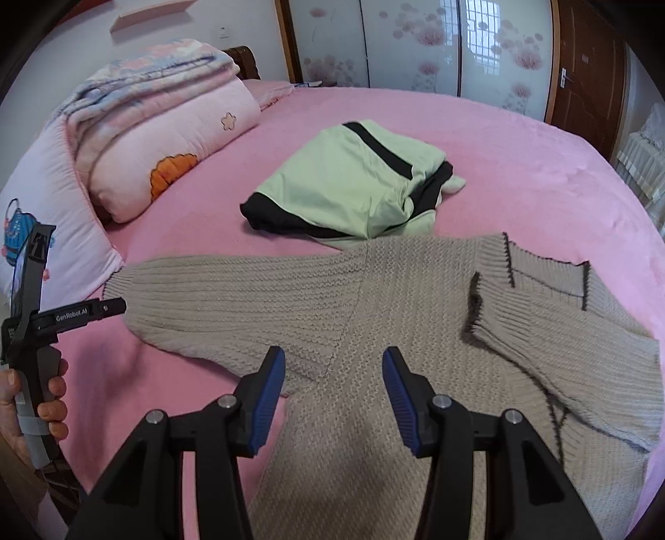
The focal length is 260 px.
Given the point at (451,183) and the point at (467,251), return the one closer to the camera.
The nearer one is the point at (467,251).
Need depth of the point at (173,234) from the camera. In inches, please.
15.8 in.
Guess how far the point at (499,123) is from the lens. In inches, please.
Looks like 25.6 in.
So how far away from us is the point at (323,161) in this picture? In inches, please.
Estimated at 15.1 in.
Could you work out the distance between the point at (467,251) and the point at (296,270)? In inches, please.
About 8.1 in, straight-line.
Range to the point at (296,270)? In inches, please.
11.6 in.
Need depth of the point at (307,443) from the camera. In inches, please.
That's 7.0 in.
